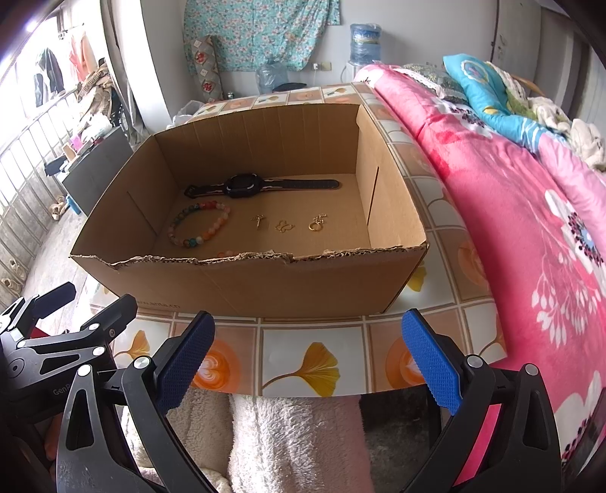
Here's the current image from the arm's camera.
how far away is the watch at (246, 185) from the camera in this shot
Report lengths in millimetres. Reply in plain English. In camera coordinates, the watch at (246, 185) has a depth of 306 mm.
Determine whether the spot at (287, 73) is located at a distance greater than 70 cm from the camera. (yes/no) yes
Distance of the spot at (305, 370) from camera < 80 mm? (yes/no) no
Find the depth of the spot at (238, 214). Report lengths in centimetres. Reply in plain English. The estimated depth of the spot at (238, 214) from the camera is 29.3 cm.
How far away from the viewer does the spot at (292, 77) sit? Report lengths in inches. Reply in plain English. Relative to the camera, the spot at (292, 77) sits at a depth of 63.1 in.
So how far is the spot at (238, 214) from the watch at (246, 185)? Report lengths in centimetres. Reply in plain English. The distance separating the spot at (238, 214) and the watch at (246, 185) is roughly 4.5 cm.
